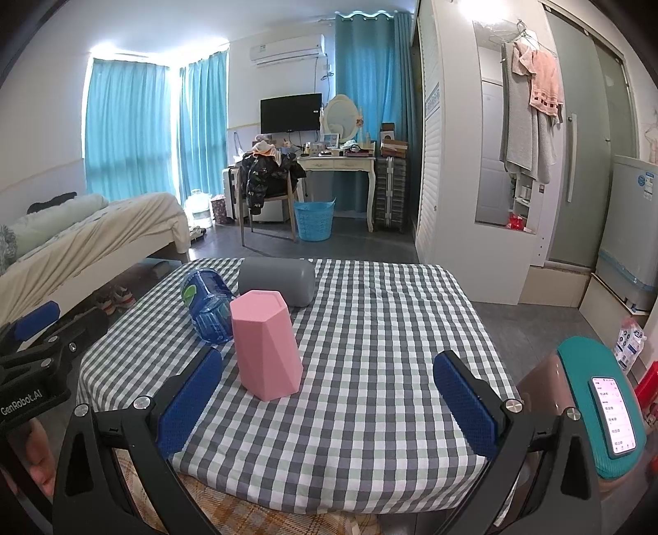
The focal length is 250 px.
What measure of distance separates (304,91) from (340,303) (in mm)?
2838

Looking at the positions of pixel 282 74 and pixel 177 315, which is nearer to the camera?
pixel 177 315

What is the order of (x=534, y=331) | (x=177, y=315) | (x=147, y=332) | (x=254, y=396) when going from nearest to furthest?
(x=254, y=396) → (x=147, y=332) → (x=177, y=315) → (x=534, y=331)

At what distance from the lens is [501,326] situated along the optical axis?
106.1cm

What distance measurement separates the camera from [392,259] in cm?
183.2

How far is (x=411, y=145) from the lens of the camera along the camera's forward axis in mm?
2189

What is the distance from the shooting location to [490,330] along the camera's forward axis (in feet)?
3.423

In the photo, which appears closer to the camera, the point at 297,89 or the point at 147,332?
the point at 147,332

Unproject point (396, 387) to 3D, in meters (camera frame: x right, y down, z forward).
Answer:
(0.071, 0.115, 0.240)

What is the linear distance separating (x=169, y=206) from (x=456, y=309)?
175.4 cm

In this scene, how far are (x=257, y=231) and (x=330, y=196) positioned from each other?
2.898ft

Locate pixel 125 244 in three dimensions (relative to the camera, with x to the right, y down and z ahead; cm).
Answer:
(-119.9, -18.8, 113.7)

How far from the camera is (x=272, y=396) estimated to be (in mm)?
226

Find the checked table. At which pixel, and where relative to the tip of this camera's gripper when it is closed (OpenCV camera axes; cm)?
(391, 350), offset (7.5, 5.3, 16.3)

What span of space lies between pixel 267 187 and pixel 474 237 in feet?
4.790

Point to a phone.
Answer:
[603,408]

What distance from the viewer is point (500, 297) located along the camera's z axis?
3.964 feet

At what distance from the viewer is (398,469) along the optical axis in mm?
157

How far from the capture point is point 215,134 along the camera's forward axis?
2.835 metres
